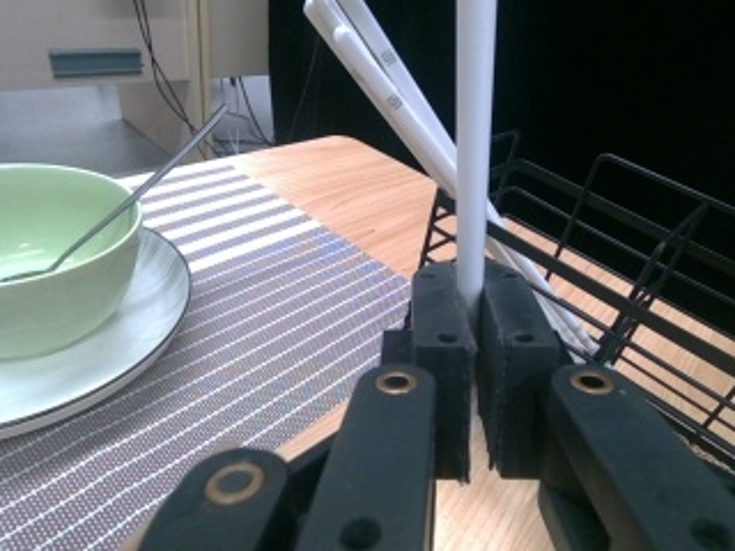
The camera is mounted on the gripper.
What distance is pixel (240,60) from the camera at? Answer: Depth: 156 cm.
How far does pixel (37,242) sit from pixel (540,435)? Answer: Looks like 32 cm.
nearer the camera? pixel (540,435) or pixel (221,47) Answer: Looks like pixel (540,435).
What's nearer the camera in this picture, pixel (93,74) or pixel (37,102)? Answer: Should be pixel (93,74).
In terms of distance from the camera, does pixel (95,111) exceed pixel (37,242)? Answer: yes
What is the Euclidean distance between pixel (37,102) and pixel (93,74)? Answer: Best guess: 81 cm.
